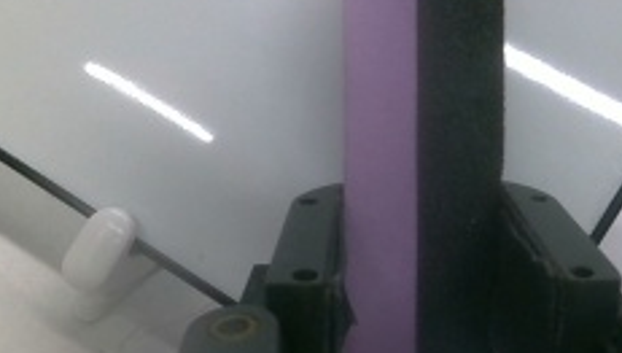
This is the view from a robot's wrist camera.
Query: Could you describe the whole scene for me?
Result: Two dark gripper jaws hold a block that is purple on one side and black on the other. Behind it is a shiny pale surface with bright streaks of reflected light and a dark edge. A rounded white object sits at that edge on the left.
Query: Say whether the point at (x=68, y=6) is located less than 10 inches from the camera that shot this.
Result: yep
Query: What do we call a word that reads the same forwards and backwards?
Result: It is called a palindrome.
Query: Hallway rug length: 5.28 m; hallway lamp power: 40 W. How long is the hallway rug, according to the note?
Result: 5.28 m
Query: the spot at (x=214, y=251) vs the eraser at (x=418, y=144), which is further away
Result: the spot at (x=214, y=251)
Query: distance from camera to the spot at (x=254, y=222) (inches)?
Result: approximately 6.0 inches
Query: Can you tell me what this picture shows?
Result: A dark gripper is holding an upright purple and black block in front of a glossy pale surface.
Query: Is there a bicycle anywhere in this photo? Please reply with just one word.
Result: No
